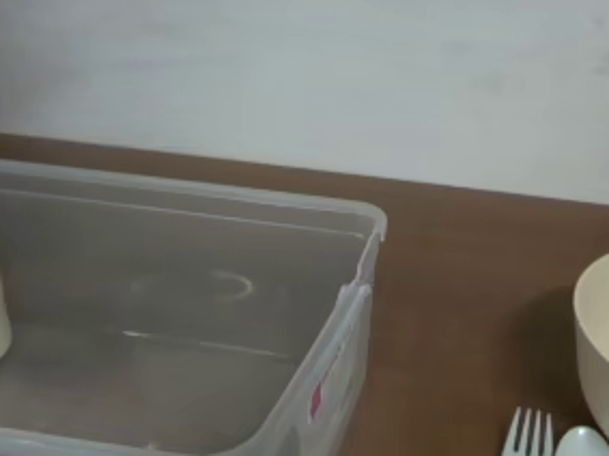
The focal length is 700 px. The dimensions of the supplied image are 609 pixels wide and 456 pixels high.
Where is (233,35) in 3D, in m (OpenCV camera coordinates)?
(-0.058, -0.168, 0.641)

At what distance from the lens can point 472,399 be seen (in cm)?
36.7

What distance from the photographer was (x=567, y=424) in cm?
34.3

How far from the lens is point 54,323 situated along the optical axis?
1.480 feet

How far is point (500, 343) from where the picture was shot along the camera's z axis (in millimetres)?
410

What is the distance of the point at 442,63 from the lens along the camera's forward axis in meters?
0.584

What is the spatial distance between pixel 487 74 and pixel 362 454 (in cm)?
35.9

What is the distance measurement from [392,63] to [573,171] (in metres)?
0.182

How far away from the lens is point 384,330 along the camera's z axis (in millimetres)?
433

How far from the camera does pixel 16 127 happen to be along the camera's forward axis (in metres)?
0.773

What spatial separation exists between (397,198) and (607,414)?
13.17 inches

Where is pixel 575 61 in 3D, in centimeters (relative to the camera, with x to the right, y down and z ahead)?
(21.9, -13.6, 54.2)

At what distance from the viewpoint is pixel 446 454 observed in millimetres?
332

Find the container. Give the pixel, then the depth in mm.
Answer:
(183, 379), 398 mm

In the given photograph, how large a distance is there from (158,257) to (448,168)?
309mm

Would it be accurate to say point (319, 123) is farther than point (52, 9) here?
No

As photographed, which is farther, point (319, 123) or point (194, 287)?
point (319, 123)

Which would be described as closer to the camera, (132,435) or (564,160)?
(132,435)
